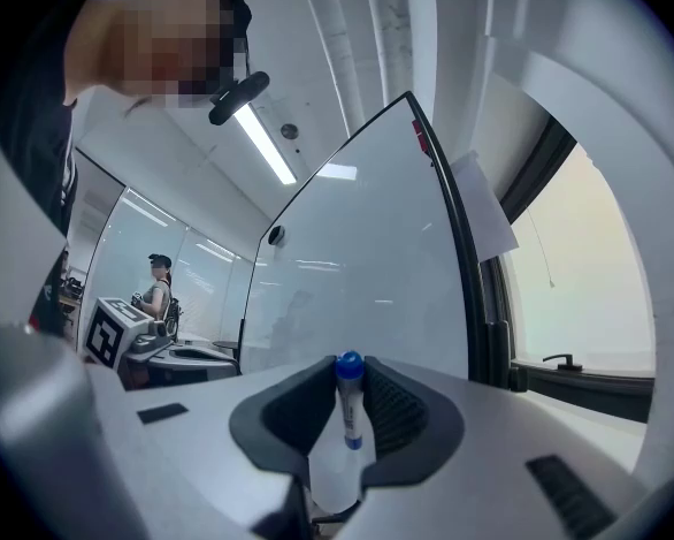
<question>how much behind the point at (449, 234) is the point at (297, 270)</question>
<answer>34.6 cm</answer>
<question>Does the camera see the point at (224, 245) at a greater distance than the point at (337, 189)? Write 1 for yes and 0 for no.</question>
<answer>1</answer>
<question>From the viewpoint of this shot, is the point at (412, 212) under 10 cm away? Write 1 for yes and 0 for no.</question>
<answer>0</answer>
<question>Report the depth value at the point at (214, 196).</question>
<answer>255.6 cm</answer>
